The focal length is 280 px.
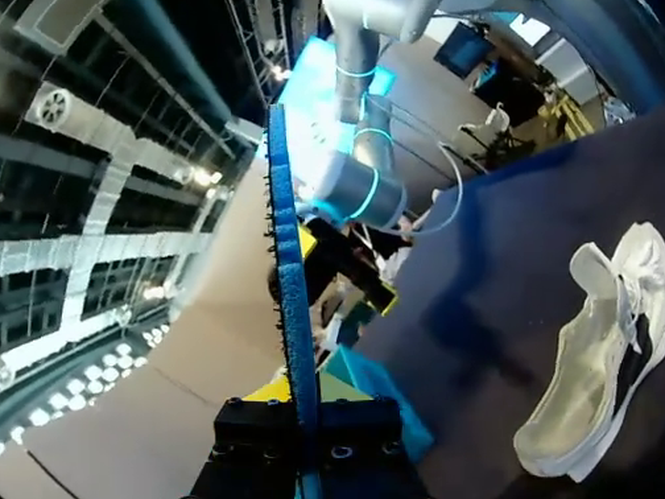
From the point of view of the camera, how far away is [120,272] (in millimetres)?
4672

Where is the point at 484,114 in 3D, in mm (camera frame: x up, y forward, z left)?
(1296, 2149, -1466)

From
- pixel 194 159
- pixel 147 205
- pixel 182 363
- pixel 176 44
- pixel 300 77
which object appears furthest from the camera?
pixel 194 159

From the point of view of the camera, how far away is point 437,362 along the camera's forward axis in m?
0.514

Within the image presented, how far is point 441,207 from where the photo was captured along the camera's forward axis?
97.2 centimetres

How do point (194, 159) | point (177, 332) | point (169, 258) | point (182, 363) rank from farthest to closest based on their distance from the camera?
point (169, 258) → point (194, 159) → point (177, 332) → point (182, 363)

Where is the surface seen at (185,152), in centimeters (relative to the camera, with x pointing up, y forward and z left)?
(213.6, 514.8, 311.2)

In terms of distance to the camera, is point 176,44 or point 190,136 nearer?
point 176,44

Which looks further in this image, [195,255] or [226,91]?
[195,255]

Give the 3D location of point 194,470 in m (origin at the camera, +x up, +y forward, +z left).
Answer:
(-1.455, 1.238, 0.886)

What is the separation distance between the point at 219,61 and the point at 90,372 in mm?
7089

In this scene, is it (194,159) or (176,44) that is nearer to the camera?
(176,44)

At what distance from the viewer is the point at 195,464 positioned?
1301 millimetres

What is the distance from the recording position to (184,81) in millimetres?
3951

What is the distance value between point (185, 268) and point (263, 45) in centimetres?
566.5

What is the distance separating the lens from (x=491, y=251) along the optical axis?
544 millimetres

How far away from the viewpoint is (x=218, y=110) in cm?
527.7

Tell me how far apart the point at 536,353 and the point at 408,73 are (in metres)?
2.529

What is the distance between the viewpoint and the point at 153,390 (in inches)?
65.57

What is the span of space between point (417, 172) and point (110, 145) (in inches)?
164.50

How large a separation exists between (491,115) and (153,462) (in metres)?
3.330

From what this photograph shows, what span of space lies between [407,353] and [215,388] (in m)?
2.087

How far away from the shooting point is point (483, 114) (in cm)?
214.8
